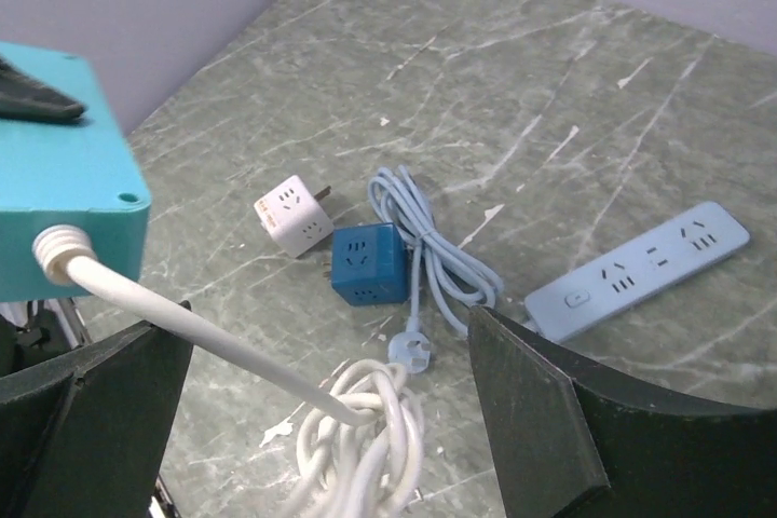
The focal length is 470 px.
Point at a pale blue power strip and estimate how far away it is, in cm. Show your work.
Position in the image: (699, 237)
Edges: (621, 246), (647, 297)
Apparent size = sqrt((647 - 621)^2 + (297 - 246)^2) = 57 px
Real size ≈ 4.5 cm
Depth = focal length * real size / apparent size = 470 * 4.5 / 57 = 37.1 cm
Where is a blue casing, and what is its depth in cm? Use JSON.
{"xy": [31, 175], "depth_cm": 13.6}
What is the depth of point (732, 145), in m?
0.416
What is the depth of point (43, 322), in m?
0.582
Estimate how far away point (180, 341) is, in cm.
13.8
